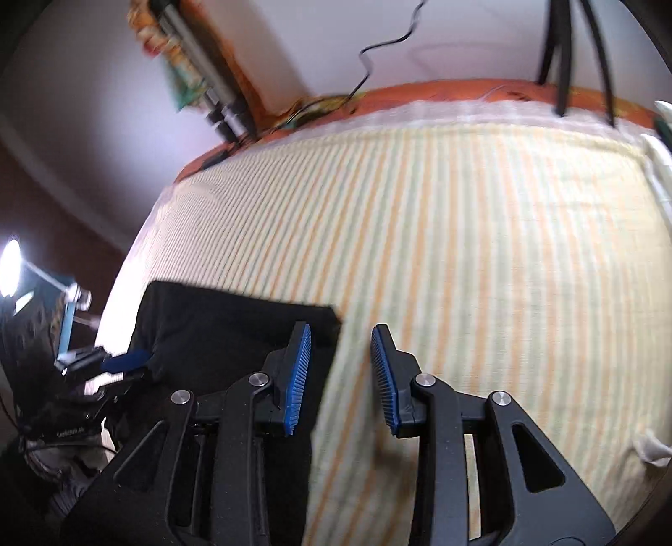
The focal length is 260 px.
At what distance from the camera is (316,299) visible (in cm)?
16.0

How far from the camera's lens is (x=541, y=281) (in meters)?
0.107

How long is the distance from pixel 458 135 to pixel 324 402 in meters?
0.220

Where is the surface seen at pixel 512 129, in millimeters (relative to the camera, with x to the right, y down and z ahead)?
(151, -122, 157)

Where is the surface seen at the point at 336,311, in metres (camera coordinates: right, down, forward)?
(0.001, 0.023, 0.150)

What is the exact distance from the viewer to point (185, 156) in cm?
51.7

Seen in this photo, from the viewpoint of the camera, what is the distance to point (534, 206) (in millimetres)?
126

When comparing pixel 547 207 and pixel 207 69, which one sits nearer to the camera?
pixel 547 207

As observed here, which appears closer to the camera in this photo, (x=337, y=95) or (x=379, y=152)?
(x=379, y=152)

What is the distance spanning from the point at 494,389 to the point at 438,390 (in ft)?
0.171

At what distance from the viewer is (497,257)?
0.125m

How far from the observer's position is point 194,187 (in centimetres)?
34.8

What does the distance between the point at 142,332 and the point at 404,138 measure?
0.302m

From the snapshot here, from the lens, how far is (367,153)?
208 millimetres

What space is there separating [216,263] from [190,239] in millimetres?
85

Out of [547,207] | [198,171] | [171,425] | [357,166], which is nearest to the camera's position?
[171,425]

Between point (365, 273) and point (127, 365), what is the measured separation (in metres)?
0.191

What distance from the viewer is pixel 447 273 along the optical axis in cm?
13.4

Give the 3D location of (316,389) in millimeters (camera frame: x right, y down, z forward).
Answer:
(-10, 62, 129)

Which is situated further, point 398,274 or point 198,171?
point 198,171

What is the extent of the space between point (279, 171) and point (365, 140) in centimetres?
9.4

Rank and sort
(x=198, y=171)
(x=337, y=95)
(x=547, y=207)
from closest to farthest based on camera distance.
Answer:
(x=547, y=207) → (x=337, y=95) → (x=198, y=171)

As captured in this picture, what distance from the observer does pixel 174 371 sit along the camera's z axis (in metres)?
0.163
